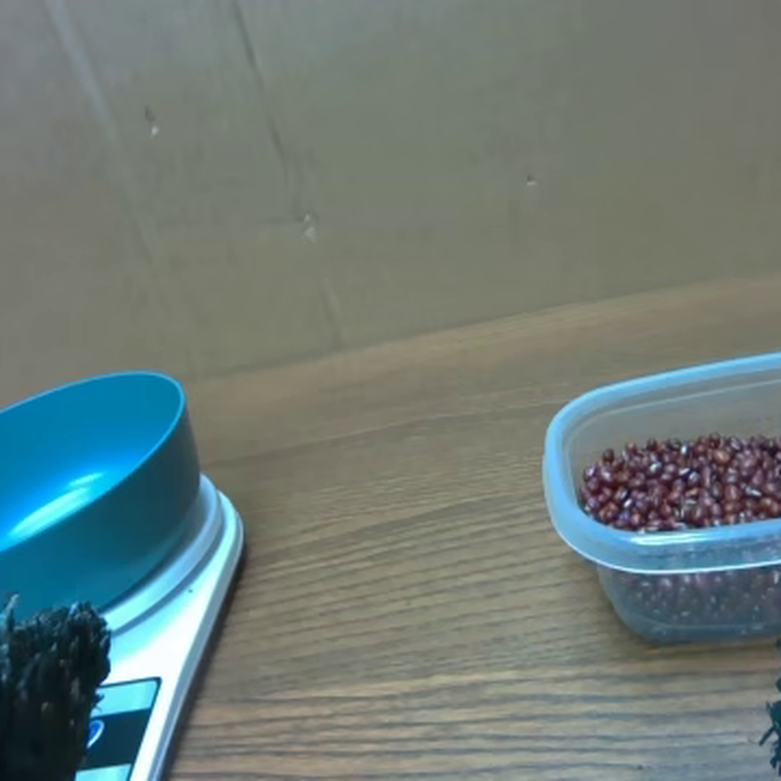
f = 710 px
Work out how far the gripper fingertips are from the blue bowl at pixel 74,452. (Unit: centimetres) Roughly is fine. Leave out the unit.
41
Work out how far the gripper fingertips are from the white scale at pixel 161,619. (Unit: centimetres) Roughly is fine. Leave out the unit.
30
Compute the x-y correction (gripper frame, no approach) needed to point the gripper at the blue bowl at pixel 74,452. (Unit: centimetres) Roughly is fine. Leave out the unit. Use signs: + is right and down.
[-23, 14]
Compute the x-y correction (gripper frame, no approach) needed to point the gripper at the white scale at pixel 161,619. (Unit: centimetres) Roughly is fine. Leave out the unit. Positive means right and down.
[-14, 18]
